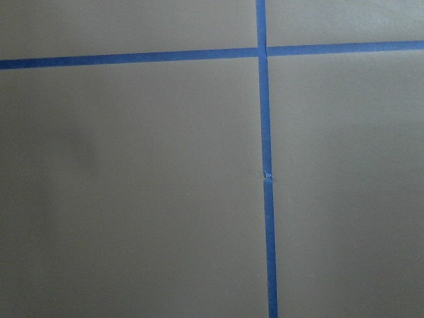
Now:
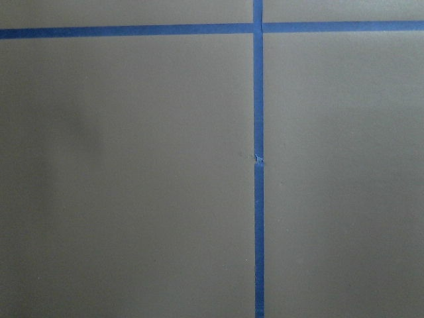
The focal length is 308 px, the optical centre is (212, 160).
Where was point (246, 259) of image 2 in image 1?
[259, 274]
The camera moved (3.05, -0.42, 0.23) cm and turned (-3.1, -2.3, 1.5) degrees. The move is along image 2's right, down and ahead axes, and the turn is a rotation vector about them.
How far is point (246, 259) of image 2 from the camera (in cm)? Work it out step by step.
In image 1: (259, 274)
Lens distortion: small
Corrected for the turn = (259, 274) rotated by (3.1, 2.3, -1.5) degrees = (273, 255)
Shift in x = 273 - 246 = 27 px
Pixels from centre = 273 - 212 = 61 px
Depth = (focal length × move right - pixels from centre × move ahead) / shift = (308 × 3.05 - 61 × 0.23) / 27 = (939.4 - 14.03) / 27 = 925.37 / 27 = 34.3 cm
